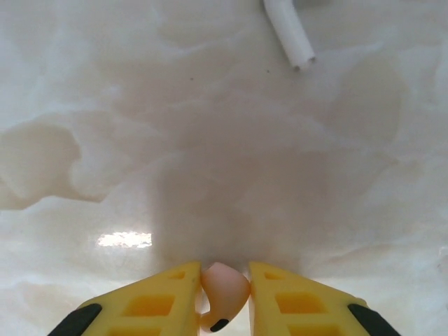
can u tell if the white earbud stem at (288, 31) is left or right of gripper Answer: right
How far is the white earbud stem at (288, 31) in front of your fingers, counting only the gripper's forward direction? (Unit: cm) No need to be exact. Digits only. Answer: 1
